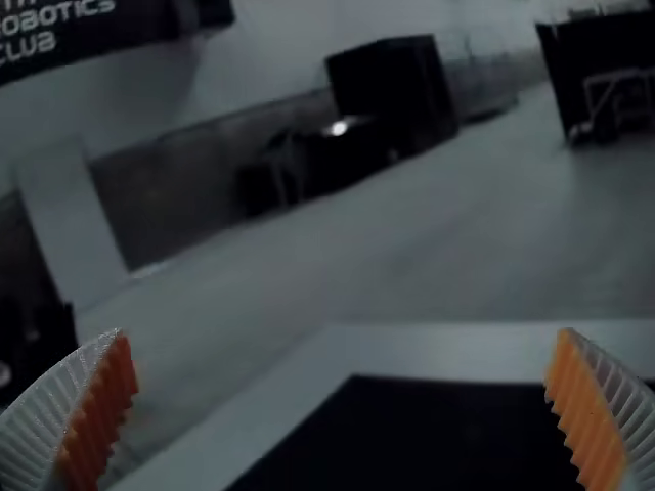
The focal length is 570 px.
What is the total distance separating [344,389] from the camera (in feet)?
3.727

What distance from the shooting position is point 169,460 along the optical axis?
1006mm

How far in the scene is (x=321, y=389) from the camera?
1168 mm

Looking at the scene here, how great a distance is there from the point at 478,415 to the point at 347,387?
32.9 cm

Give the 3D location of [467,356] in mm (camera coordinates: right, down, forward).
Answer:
(273, 204, 1127)

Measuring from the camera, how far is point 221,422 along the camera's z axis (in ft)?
3.684

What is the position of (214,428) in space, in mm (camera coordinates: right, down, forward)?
(-251, 355, 1104)

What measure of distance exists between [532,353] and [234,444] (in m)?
0.611

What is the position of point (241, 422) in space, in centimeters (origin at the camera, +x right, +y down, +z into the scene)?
(-19.3, 34.0, 110.5)

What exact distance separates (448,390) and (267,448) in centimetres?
35.3

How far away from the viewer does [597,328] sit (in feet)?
3.448

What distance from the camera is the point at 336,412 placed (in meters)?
1.048

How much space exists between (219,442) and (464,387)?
0.485 meters

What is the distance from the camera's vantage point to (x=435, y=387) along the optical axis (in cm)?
103.9

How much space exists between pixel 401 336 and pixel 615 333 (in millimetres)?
523

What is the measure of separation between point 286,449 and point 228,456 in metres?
0.114

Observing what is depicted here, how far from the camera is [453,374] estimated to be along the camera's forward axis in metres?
1.071

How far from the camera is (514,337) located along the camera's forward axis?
114.4 centimetres
